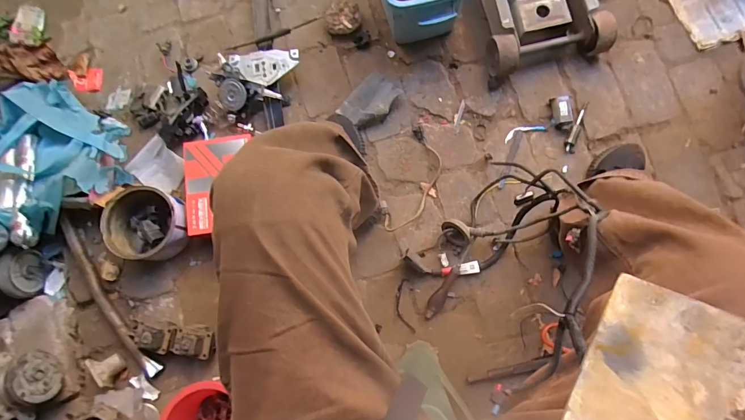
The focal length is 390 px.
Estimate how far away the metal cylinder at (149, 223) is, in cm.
83.6
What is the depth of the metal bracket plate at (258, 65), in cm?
91.8
